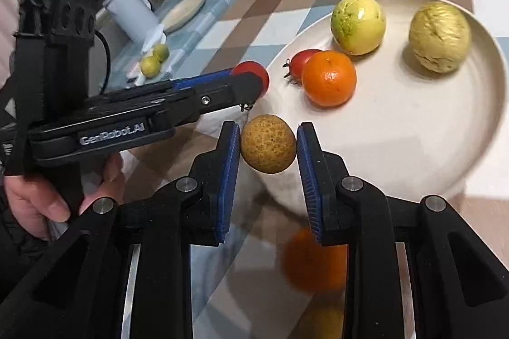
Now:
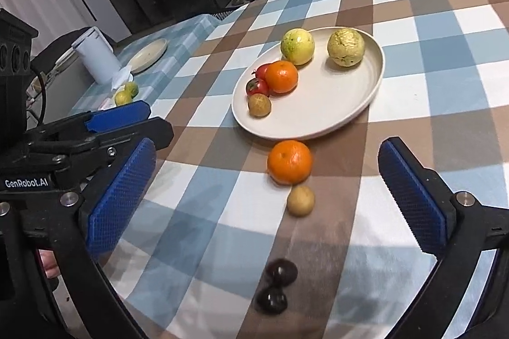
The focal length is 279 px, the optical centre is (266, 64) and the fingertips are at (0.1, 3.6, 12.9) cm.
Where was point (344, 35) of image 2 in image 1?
[441, 19]
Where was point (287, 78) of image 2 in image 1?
[337, 85]
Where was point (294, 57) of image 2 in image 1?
[352, 44]
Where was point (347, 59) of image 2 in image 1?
[442, 63]
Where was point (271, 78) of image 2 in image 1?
[313, 81]
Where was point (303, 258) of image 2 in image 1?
out of view
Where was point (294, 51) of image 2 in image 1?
[351, 34]
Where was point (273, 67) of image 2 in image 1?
[316, 64]
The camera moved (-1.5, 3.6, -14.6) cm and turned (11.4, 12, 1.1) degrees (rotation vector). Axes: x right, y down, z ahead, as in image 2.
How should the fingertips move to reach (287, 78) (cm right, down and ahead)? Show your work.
Same point in image 1: (337, 85)
Lens distortion: small
Without the rotation = (337, 85) rotated by (-11.4, -12, -1.1) degrees = (279, 140)
Shift in y = 140 - 78 = 62 px
Pixels from centre = 140 - 64 = 76 px
Depth = (focal length * move down - pixels from centre * move ahead) / shift = (279 * 3.6 - 76 * (-14.6)) / 62 = (1004.4 - (-1109.6)) / 62 = 2114 / 62 = 34.1 cm
Right of the camera = (x - centre x) * depth / focal length = (287 - 266) * 34.1 / 279 = 2.6 cm
Down from the camera = (y - centre y) * depth / focal length = (78 - 64) * 34.1 / 279 = 1.7 cm
Offset = (right, down, depth) - fingertips = (2.6, 1.7, 34.1) - (0.1, 3.6, 12.9) = (2.5, -1.9, 21.2) cm
Between the fingers? no
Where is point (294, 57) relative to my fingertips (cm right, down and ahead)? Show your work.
Same point in image 1: (352, 44)
Lens distortion: small
Without the rotation = (352, 44) rotated by (-11.4, -12, -1.1) degrees = (291, 99)
Shift in y = 99 - 57 = 42 px
Pixels from centre = 99 - 64 = 35 px
Depth = (focal length * move down - pixels from centre * move ahead) / shift = (279 * 3.6 - 35 * (-14.6)) / 42 = (1004.4 - (-511)) / 42 = 1515.4 / 42 = 36.1 cm
Right of the camera = (x - centre x) * depth / focal length = (294 - 266) * 36.1 / 279 = 3.6 cm
Down from the camera = (y - centre y) * depth / focal length = (57 - 64) * 36.1 / 279 = -0.9 cm
Offset = (right, down, depth) - fingertips = (3.6, -0.9, 36.1) - (0.1, 3.6, 12.9) = (3.5, -4.5, 23.2) cm
Between the fingers? no
